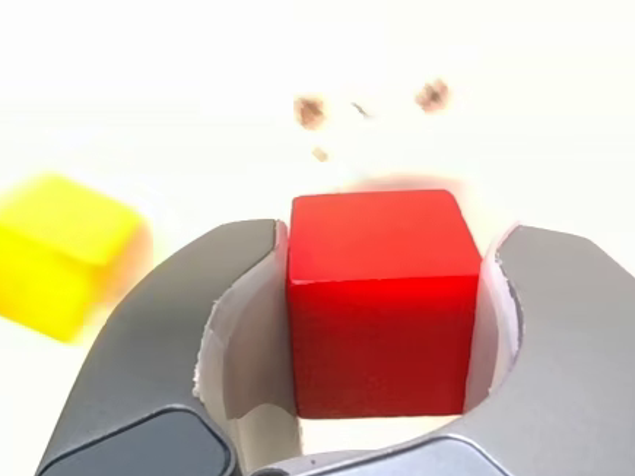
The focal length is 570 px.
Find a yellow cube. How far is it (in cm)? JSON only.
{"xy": [57, 241], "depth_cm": 19.1}
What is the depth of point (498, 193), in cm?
19.7
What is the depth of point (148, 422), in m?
0.073
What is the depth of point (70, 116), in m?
0.205
